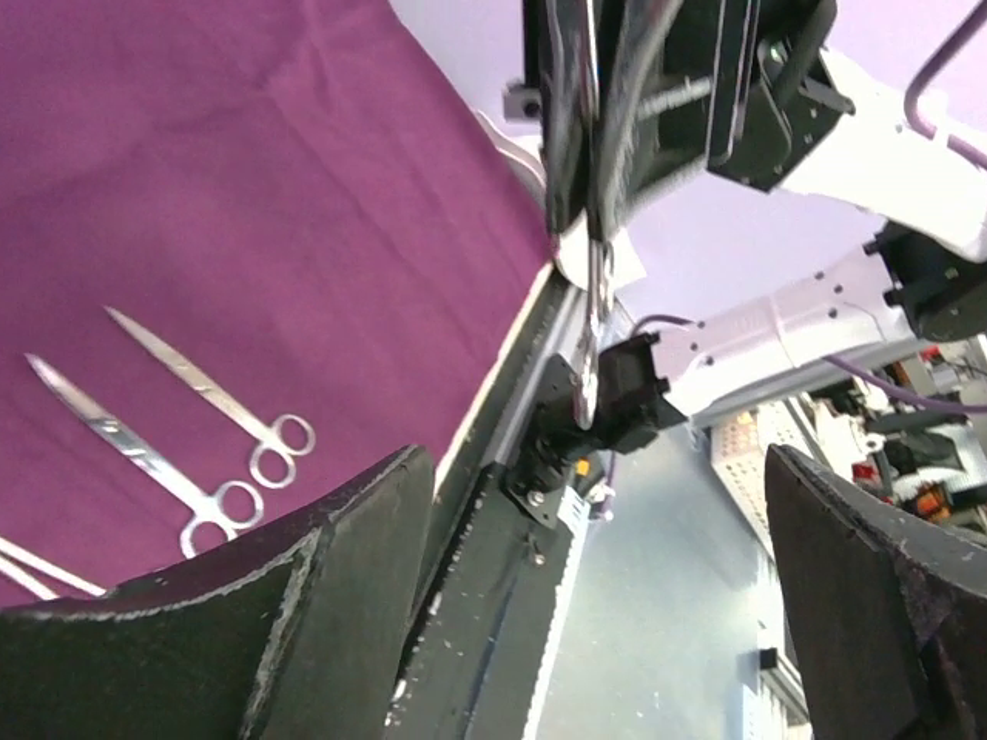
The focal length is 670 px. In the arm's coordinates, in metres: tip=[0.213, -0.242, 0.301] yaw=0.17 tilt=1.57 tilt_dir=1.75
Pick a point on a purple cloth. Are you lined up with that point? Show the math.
Purple cloth: at (218, 168)
Spot straight below the gripper: (68, 678)
Gap right in the picture ≈ -0.058 m (as if seen from straight overhead; perspective puts the point's pixel right of the landing spot)
Gap up in the picture ≈ 0.307 m
Picture right, in the arm's axes = (cos(yaw), sin(yaw)) = (cos(0.17), sin(0.17)) = (0.986, 0.169)
Picture up, in the arm's axes = (-sin(yaw), cos(yaw)) = (-0.169, 0.986)
Move = gap right × picture right + gap up × picture up = -0.058 × (0.986, 0.169) + 0.307 × (-0.169, 0.986) = (-0.109, 0.293) m
Target = tip + move = (0.213, -0.242) + (-0.109, 0.293) = (0.104, 0.051) m
Distance to move = √((-0.109)² + 0.293²) = 0.313 m
Lined up (within 0.02 m)? 0.313 ≥ 0.02, so no
